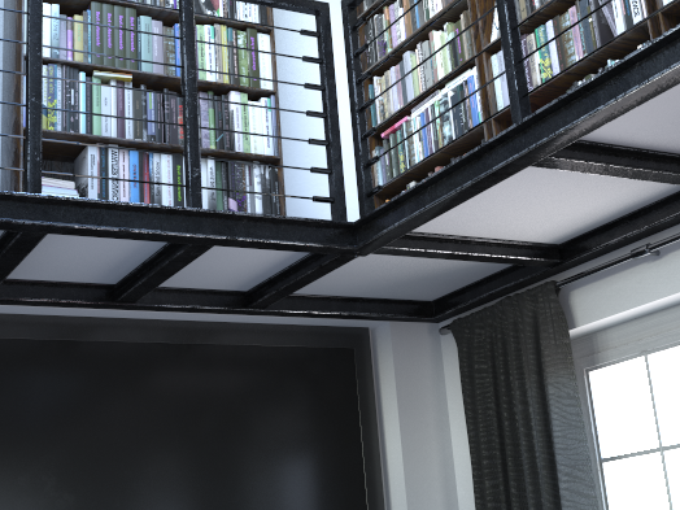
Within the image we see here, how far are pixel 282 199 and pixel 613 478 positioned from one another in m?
1.63

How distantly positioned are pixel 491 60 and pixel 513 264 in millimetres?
803

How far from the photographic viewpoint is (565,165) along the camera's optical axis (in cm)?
321

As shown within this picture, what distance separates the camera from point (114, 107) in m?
4.28

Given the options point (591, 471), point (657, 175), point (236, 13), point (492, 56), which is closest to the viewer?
point (657, 175)

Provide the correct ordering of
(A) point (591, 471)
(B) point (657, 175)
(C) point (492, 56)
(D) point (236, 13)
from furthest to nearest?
(D) point (236, 13) > (C) point (492, 56) > (A) point (591, 471) > (B) point (657, 175)

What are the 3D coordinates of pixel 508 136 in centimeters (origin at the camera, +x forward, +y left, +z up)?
(315, -46, 33)

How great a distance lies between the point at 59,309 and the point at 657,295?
215 cm

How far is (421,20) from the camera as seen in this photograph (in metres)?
4.84

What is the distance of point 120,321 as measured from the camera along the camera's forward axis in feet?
14.7

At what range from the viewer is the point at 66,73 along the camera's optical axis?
4221 millimetres

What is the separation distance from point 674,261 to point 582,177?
1.85 ft

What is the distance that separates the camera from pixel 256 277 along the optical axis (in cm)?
436

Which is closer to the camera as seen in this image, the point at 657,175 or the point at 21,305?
the point at 657,175

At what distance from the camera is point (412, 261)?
433cm

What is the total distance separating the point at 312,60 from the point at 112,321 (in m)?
1.31

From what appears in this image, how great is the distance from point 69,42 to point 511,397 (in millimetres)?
2147

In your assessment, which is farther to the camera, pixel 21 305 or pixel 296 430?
pixel 296 430

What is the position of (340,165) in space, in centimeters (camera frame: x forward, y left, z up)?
(390, 0, 31)

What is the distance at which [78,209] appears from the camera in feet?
11.2

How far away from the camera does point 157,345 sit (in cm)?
453

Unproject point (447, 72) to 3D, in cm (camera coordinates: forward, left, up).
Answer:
(465, -44, 75)

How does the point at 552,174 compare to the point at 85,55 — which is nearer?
the point at 552,174
